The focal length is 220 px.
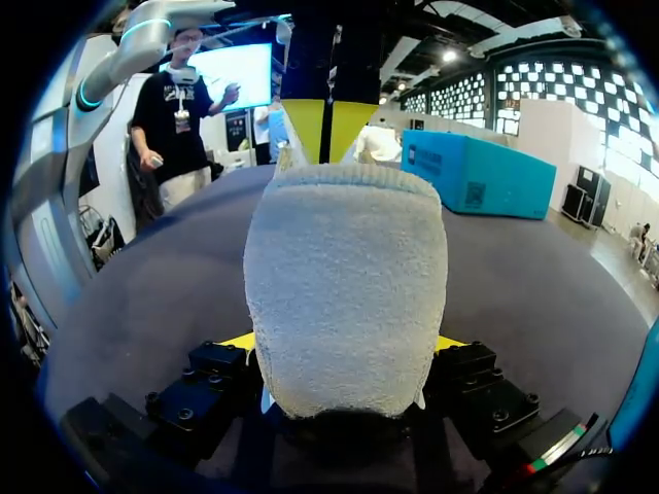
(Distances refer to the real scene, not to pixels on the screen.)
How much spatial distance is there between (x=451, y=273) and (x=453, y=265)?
0.016 meters

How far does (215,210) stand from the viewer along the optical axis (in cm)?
37.7

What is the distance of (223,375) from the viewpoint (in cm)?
5.8

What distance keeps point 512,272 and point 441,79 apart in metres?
8.316

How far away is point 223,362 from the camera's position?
0.061 m

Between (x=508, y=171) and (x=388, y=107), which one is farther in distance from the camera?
(x=388, y=107)

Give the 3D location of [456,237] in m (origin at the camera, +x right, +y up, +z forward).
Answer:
(0.159, 0.022, 0.276)

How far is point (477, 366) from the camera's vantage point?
0.063 m

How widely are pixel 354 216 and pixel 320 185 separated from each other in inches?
0.46

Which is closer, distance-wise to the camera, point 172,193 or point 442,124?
point 172,193

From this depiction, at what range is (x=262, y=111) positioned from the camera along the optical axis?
8.064ft

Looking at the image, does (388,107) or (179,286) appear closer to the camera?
(179,286)

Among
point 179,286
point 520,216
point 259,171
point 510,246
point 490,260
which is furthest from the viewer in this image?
point 259,171

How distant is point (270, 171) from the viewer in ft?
2.260

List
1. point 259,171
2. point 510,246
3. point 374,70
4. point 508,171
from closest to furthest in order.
point 374,70 < point 510,246 < point 508,171 < point 259,171

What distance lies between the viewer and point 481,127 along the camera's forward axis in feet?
15.318

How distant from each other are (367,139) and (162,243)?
2.219 m

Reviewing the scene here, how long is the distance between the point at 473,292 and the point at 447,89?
322.46 inches

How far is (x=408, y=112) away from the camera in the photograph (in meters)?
5.656

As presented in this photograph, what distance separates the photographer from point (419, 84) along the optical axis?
5.549 meters

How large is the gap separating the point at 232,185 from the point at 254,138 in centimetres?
301.0

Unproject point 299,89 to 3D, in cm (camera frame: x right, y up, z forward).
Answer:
(-2.2, 8.1, 8.2)

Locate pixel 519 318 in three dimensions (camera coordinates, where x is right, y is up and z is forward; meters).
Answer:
(0.162, -0.060, 0.145)
